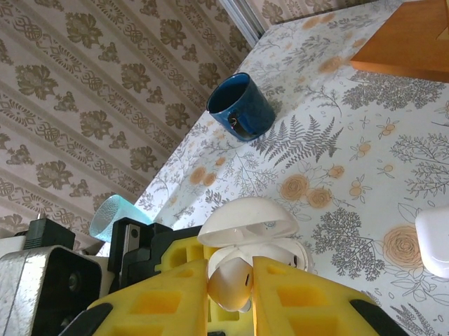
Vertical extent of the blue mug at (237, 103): 9 centimetres
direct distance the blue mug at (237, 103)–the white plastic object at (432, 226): 28 centimetres
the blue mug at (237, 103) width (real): 8 centimetres
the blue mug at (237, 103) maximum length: 12 centimetres
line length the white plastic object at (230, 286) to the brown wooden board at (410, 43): 41 centimetres
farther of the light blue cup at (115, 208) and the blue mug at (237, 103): The light blue cup
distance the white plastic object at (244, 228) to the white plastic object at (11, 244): 10 centimetres
